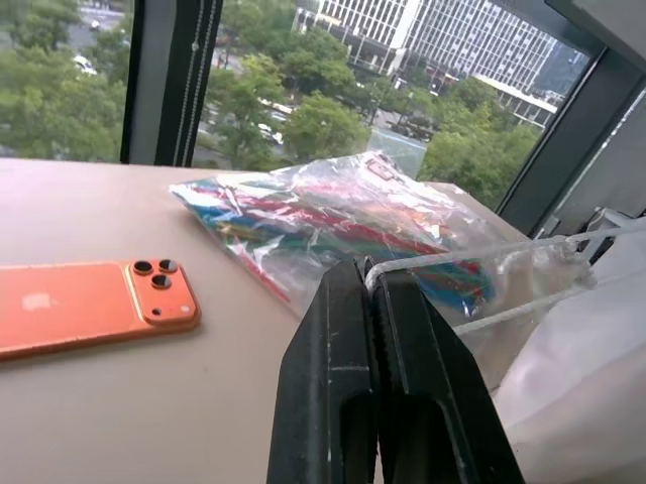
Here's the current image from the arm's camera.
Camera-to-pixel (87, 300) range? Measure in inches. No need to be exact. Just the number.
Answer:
10
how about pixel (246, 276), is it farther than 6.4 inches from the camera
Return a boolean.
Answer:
true
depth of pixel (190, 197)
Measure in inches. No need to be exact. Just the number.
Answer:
15
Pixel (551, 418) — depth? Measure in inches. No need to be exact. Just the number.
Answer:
9
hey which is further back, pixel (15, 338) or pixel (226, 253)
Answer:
pixel (226, 253)
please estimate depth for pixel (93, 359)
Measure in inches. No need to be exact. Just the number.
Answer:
9
